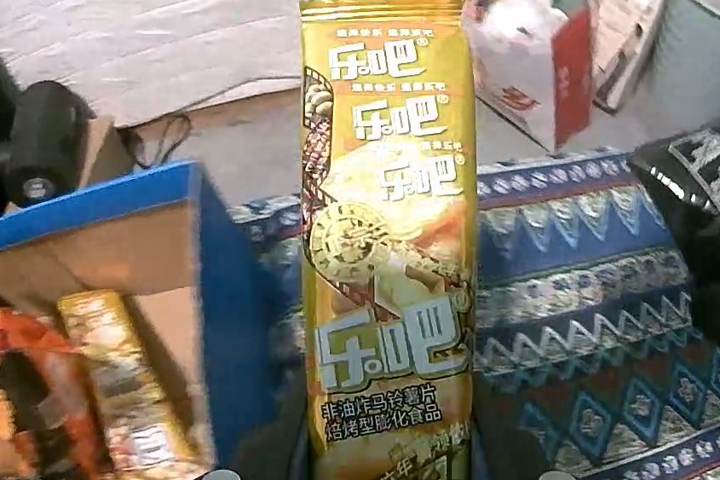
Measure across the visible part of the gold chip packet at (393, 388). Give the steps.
Real size ≈ 3.2 cm
Edges: (307, 388), (472, 388)
Size in pixels = 472 − 307 = 165 px
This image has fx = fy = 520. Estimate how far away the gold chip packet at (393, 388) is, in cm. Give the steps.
Distance = focal length × real size ÷ size in pixels = 520 × 3.2 ÷ 165 = 10.1 cm
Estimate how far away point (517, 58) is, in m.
0.681
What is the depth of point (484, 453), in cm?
8.7
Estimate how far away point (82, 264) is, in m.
0.292
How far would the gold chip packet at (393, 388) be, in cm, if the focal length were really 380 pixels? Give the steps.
Distance = focal length × real size ÷ size in pixels = 380 × 3.2 ÷ 165 = 7.4 cm
